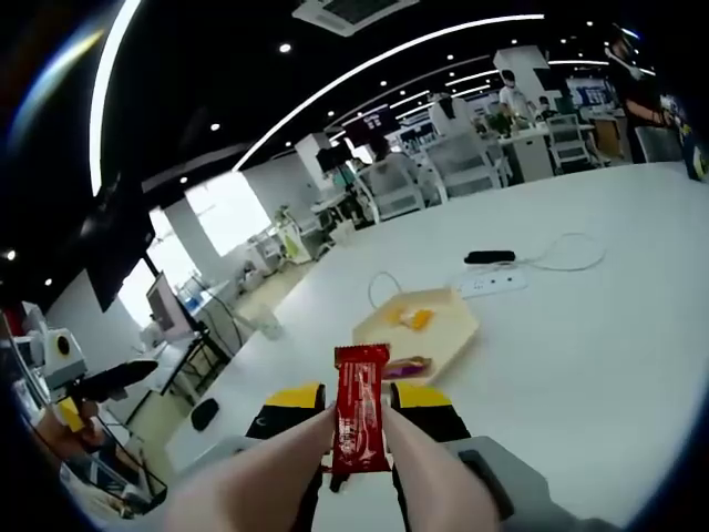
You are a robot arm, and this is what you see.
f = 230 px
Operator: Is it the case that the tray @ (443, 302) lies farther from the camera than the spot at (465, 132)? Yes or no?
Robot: No.
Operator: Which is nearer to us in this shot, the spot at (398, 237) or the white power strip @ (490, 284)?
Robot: white power strip @ (490, 284)
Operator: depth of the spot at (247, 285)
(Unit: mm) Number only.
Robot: 4259
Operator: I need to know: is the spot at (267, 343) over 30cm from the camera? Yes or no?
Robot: Yes.
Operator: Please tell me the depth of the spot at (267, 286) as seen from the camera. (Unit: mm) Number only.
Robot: 3963
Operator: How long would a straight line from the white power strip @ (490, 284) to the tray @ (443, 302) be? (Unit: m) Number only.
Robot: 0.097
